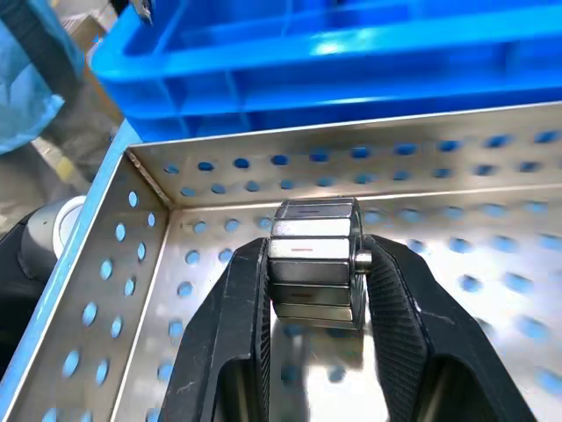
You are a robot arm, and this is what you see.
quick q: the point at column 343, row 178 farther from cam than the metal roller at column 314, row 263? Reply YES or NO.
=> YES
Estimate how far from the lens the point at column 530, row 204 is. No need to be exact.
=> 13 centimeters
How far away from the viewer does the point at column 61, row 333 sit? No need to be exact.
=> 10 centimeters
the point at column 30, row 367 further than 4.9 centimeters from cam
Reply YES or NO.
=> YES
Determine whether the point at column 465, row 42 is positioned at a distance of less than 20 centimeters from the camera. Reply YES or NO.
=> YES
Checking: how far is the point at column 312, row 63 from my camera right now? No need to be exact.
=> 11 centimeters
